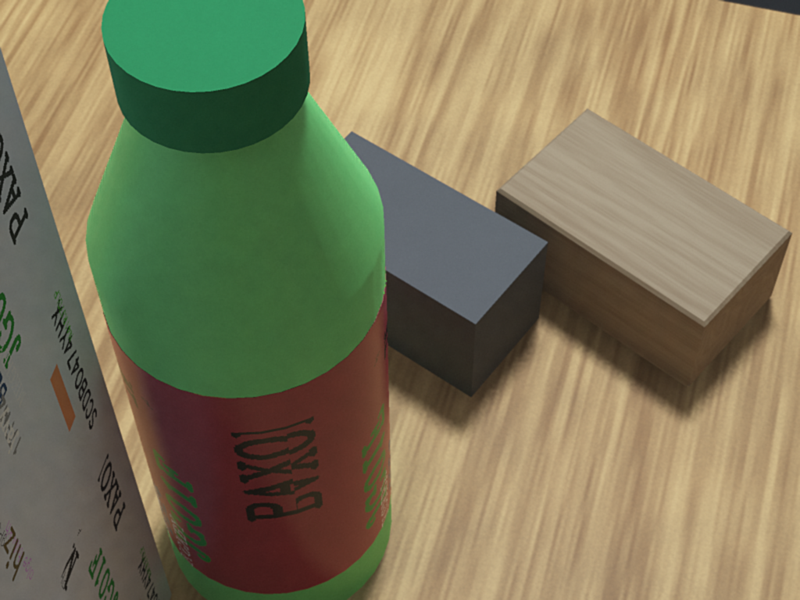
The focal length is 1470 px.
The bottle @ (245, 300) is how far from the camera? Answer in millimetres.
Approx. 237mm
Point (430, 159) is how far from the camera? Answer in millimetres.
Approx. 411mm
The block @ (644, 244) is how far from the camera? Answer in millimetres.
Approx. 357mm
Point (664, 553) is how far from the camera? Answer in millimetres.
Approx. 340mm
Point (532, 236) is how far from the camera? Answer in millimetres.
Approx. 354mm
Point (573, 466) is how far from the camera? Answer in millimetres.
Approx. 353mm
